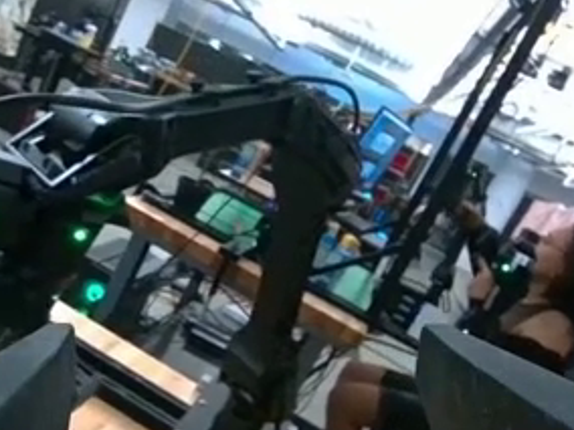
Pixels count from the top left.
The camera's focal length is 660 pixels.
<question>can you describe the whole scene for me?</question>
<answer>a tilted view shows a big black robot arm across the middle, with dark gripper fingers at the bottom corners and green lights glowing on the left. behind it are wooden-edged tables with cables and colourful clutter. a person in dark clothing is at the right edge, near some black equipment with a green light.</answer>
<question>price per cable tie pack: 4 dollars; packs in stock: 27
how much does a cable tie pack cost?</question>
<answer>4 dollars</answer>
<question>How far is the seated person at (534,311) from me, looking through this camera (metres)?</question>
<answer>The seated person at (534,311) sits about 1.80 metres away.</answer>
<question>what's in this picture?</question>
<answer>a black robot arm stands in a cluttered workshop, with a person on the right side and wooden-edged tables behind it.</answer>
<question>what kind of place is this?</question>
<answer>it looks like a busy robotics lab or workshop.</answer>
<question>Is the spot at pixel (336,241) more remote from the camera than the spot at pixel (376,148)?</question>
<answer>no</answer>
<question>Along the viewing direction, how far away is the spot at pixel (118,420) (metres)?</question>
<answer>It's about 0.74 metres away.</answer>
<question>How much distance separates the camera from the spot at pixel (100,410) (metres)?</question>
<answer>Its depth is about 0.74 metres.</answer>
